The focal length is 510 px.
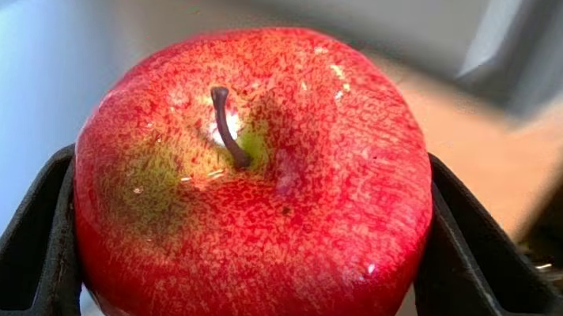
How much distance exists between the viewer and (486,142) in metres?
1.47

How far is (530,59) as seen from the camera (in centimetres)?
35.7

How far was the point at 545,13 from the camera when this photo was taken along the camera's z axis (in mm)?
335

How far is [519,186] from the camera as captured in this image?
1.41 meters

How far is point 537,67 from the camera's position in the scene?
357mm
